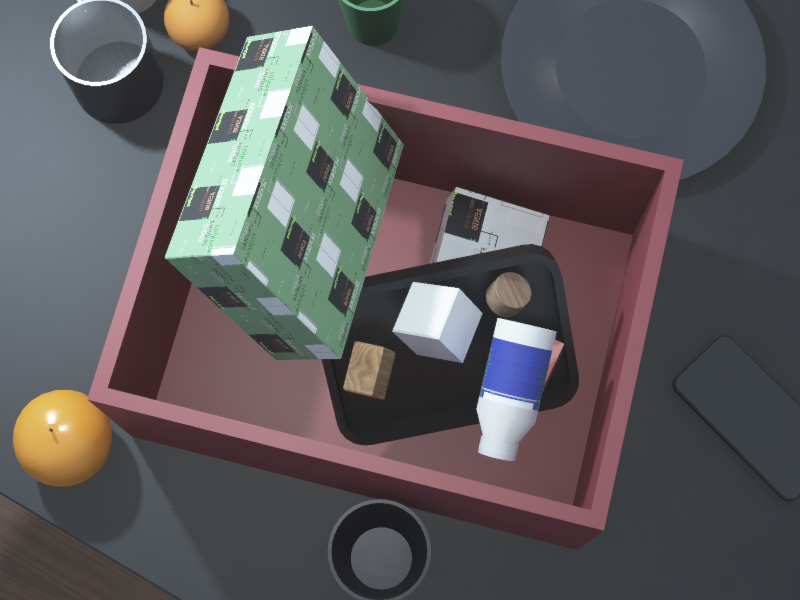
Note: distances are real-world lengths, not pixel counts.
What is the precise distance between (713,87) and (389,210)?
0.32 metres

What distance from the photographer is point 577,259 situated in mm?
1245

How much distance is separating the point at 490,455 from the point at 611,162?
0.831 ft

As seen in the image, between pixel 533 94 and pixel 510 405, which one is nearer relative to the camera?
pixel 510 405

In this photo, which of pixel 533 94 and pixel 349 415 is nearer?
pixel 349 415

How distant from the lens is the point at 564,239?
1250mm

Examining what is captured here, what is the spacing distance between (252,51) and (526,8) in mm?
339

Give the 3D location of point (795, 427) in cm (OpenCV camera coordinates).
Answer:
(34.4, 11.1, 119.8)

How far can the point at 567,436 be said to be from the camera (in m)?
1.20

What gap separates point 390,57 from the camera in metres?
1.30

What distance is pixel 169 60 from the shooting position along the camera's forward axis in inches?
51.30

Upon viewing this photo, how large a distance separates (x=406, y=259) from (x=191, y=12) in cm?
29.8

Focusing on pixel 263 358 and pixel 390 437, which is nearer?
pixel 390 437

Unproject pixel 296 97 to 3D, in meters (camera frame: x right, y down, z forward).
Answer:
(-0.077, -0.150, 1.023)

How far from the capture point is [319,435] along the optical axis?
1206mm

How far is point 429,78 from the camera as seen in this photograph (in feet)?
4.25

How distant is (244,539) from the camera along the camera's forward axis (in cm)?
118.6

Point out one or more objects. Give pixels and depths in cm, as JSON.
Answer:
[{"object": "cube", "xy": [437, 321], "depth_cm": 106.8}, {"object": "phone", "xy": [746, 412], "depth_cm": 120.2}]
